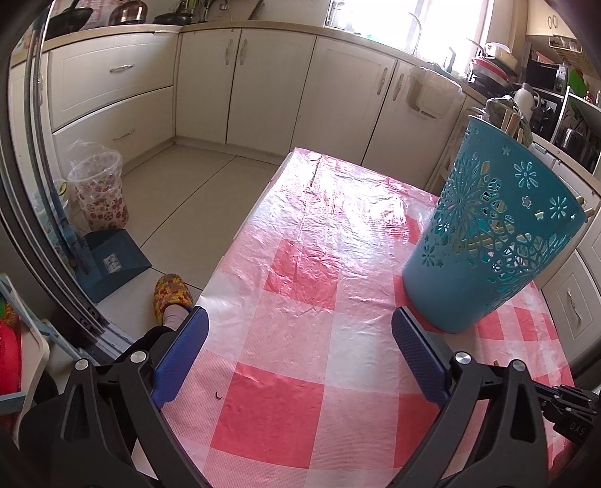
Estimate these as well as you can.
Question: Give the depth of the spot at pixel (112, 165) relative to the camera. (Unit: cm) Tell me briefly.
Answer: Maybe 53.9 cm.

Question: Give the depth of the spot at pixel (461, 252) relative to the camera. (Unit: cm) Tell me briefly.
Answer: Maybe 13.3 cm.

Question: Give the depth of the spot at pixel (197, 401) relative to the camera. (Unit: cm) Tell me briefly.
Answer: Maybe 9.4 cm.

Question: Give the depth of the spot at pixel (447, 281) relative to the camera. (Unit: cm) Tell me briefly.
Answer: Maybe 14.9 cm.

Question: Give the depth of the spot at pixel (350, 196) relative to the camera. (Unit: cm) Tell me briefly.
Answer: Maybe 28.4 cm.

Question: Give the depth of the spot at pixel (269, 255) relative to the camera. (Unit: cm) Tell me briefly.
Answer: Maybe 18.4 cm.

